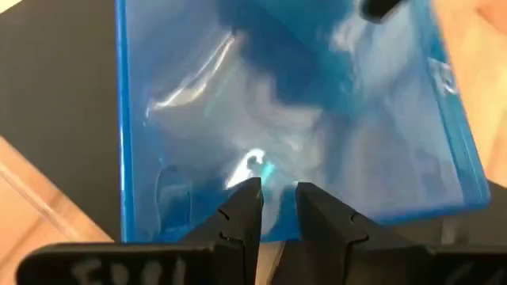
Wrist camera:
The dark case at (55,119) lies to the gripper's left.
